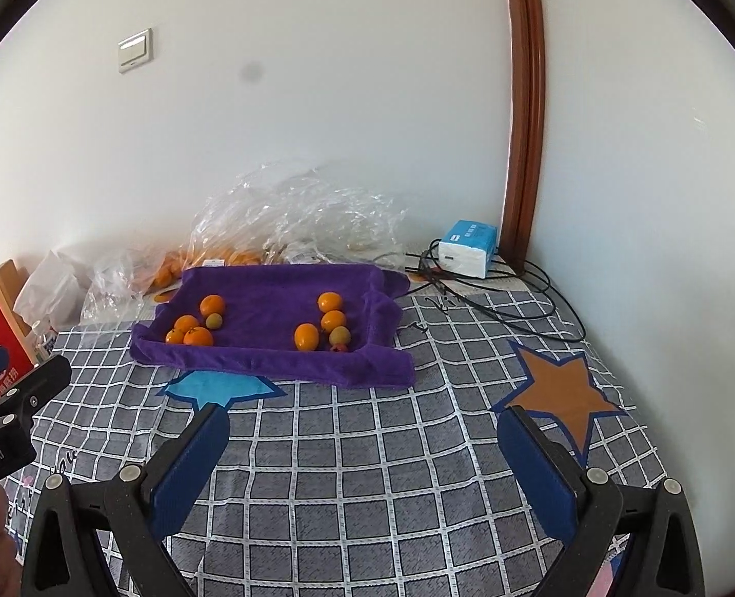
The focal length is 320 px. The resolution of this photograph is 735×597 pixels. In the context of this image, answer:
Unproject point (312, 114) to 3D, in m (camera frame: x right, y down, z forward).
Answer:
(-0.103, -0.353, 0.526)

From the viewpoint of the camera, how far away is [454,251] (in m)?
0.538

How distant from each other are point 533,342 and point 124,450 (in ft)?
1.779

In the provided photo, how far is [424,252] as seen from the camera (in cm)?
60.6

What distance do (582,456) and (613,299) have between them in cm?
28.1

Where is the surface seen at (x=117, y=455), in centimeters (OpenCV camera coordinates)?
(-28.7, 17.5, 24.3)

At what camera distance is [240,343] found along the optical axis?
0.405m

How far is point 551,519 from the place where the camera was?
0.058m

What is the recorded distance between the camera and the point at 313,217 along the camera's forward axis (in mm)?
566

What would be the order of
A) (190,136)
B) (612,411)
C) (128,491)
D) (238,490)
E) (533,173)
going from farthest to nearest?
(533,173), (190,136), (612,411), (238,490), (128,491)

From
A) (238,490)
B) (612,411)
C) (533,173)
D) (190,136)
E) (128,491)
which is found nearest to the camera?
(128,491)

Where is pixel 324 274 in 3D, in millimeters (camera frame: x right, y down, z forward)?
(-69, -40, 511)

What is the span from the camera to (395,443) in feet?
0.941

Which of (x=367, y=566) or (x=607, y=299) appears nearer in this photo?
(x=367, y=566)

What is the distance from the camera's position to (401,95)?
1.708 ft

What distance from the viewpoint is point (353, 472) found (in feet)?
0.859

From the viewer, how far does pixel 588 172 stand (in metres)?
0.414

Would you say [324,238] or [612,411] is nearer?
[612,411]

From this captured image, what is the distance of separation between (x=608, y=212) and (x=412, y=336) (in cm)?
38.1

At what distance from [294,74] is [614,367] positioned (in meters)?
0.760

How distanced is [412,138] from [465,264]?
275 millimetres

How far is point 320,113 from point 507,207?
447 mm

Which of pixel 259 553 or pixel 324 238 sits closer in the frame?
pixel 259 553
